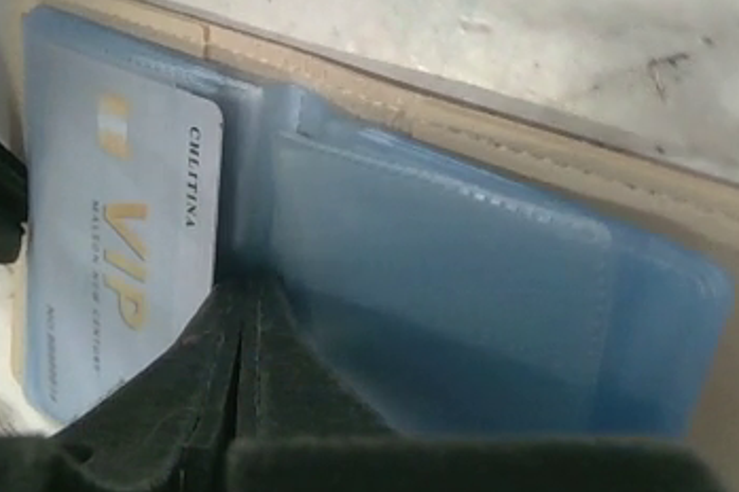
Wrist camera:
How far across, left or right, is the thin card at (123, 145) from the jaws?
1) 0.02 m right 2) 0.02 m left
2
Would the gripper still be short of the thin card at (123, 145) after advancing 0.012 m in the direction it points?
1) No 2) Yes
2
